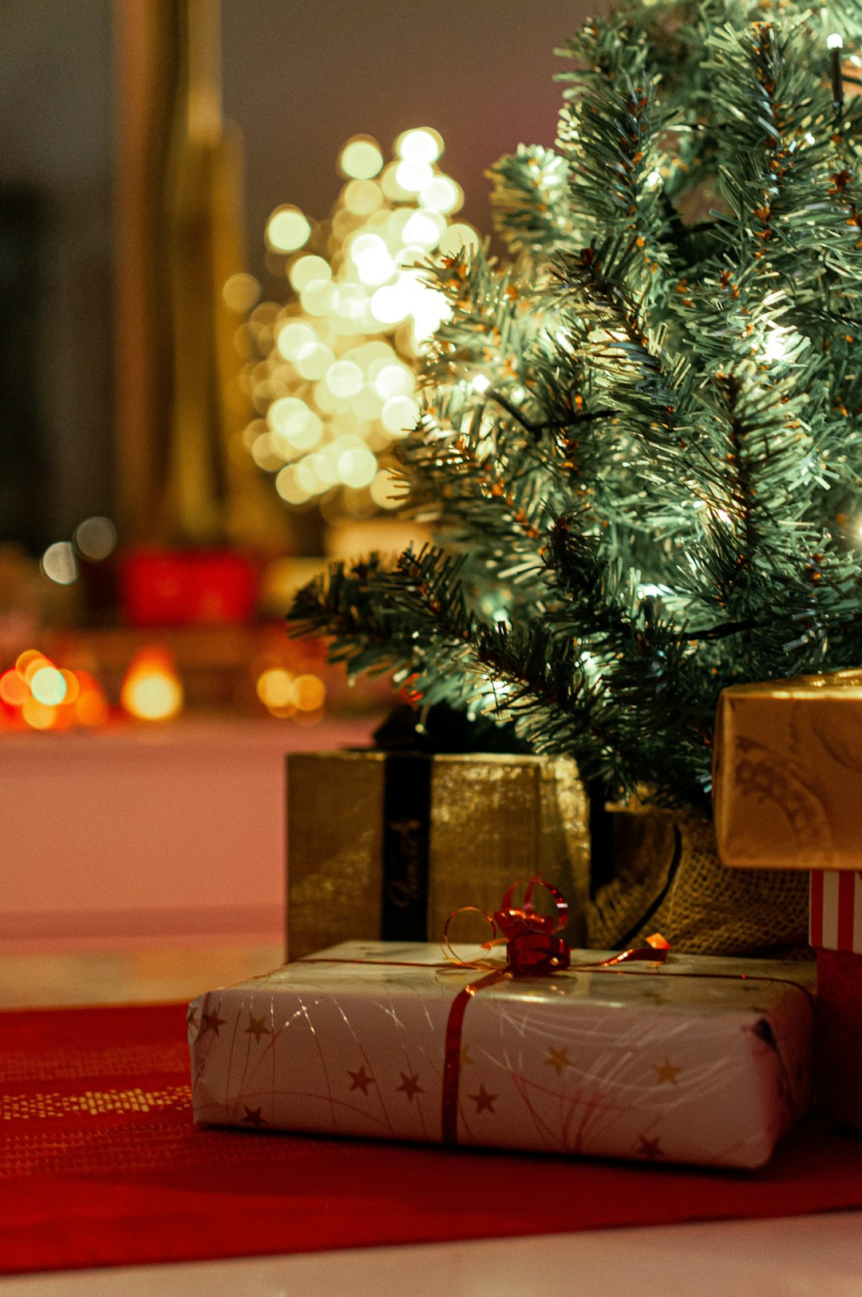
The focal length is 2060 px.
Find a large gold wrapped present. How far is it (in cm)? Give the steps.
Location: (425, 842)
Edges: (287, 857), (588, 818)
Apparent size = sqrt((588 - 287)^2 + (857 - 818)^2) = 304 px
Actual size ≈ 16.1 cm
Depth = focal length * actual size / apparent size = 2060 * 16.1 / 304 = 109.1 cm
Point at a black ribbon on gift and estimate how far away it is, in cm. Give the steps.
Location: (405, 845)
Edges: (404, 940), (408, 752)
Apparent size = sqrt((408 - 404)^2 + (940 - 752)^2) = 188 px
Actual size ≈ 10.0 cm
Depth = focal length * actual size / apparent size = 2060 * 10.0 / 188 = 109.6 cm
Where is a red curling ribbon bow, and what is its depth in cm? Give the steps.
Location: (519, 961)
Edges: (441, 1133), (566, 901)
Apparent size = sqrt((566 - 441)^2 + (1133 - 901)^2) = 264 px
Actual size ≈ 11.9 cm
Depth = focal length * actual size / apparent size = 2060 * 11.9 / 264 = 92.9 cm
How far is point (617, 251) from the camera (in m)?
0.930
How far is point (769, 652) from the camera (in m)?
0.958
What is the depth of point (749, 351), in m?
0.929
